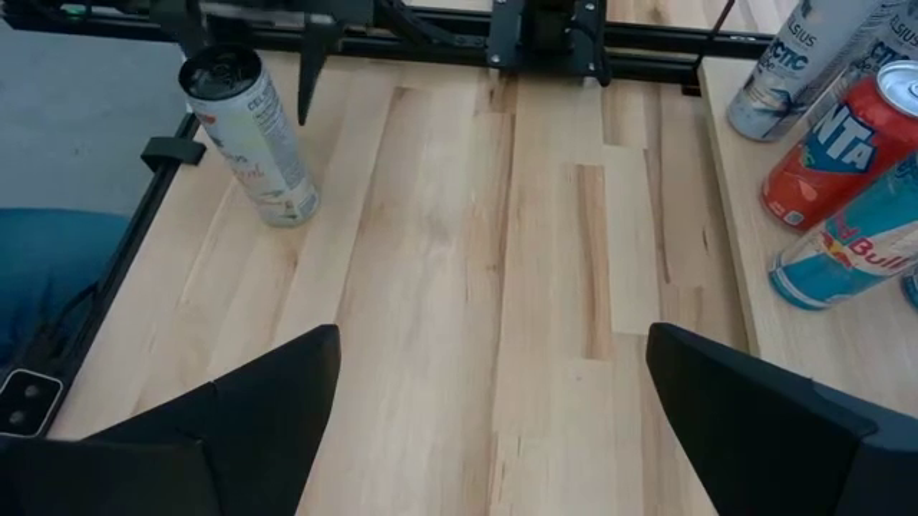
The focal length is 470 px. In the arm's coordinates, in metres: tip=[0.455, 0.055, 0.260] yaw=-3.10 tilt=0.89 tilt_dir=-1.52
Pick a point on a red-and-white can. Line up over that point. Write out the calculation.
Red-and-white can: pixel (862, 138)
Spot straight below the gripper: (469, 470)
Gap right in the picture ≈ 0.253 m
Gap up in the picture ≈ 0.183 m
Picture right, in the arm's axes = (cos(yaw), sin(yaw)) = (cos(-3.10), sin(-3.10)) = (-0.999, -0.042)
Picture up, in the arm's axes = (-sin(yaw), cos(yaw)) = (0.042, -0.999)
Move = gap right * picture right + gap up * picture up = 0.253 * (-0.999, -0.042) + 0.183 * (0.042, -0.999) = (-0.245, -0.193) m
New position = tip + move = (0.455, 0.055) + (-0.245, -0.193) = (0.210, -0.138) m
Length of the move = sqrt((-0.245)^2 + (-0.193)^2) = 0.312 m
Lined up before moving (within 0.02 m)? 0.312 >= 0.02, so no
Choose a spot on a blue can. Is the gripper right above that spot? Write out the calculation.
Blue can: pixel (858, 248)
Spot straight below the gripper: (469, 470)
Gap right in the picture ≈ 0.238 m
Gap up in the picture ≈ 0.113 m
Picture right, in the arm's axes = (cos(yaw), sin(yaw)) = (cos(-3.10), sin(-3.10)) = (-0.999, -0.042)
Picture up, in the arm's axes = (-sin(yaw), cos(yaw)) = (0.042, -0.999)
Move = gap right * picture right + gap up * picture up = 0.238 * (-0.999, -0.042) + 0.113 * (0.042, -0.999) = (-0.233, -0.123) m
New position = tip + move = (0.455, 0.055) + (-0.233, -0.123) = (0.222, -0.068) m
Length of the move = sqrt((-0.233)^2 + (-0.123)^2) = 0.263 m
Lined up (within 0.02 m)? 0.263 >= 0.02, so no
